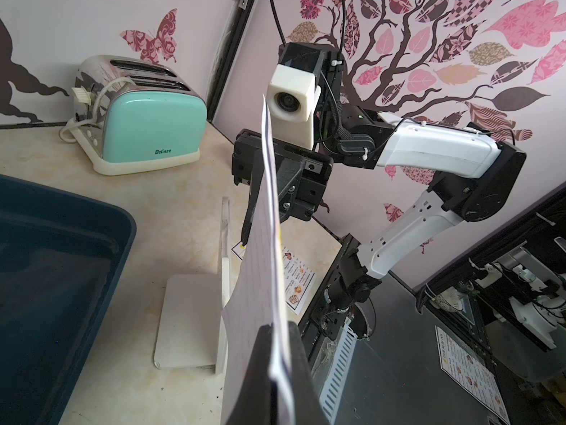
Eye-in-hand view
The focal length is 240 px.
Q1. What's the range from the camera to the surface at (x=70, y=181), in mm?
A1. Looks like 476 millimetres.

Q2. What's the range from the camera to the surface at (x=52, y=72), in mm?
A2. Maybe 520 millimetres.

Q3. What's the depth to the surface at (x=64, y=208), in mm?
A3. Its depth is about 390 millimetres.

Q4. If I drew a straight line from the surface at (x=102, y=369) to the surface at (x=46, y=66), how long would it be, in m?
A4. Roughly 0.608 metres in a straight line.

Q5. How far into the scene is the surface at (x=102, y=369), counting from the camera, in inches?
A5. I'd say 12.8 inches.

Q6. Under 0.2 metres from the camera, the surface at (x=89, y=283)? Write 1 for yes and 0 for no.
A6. 0

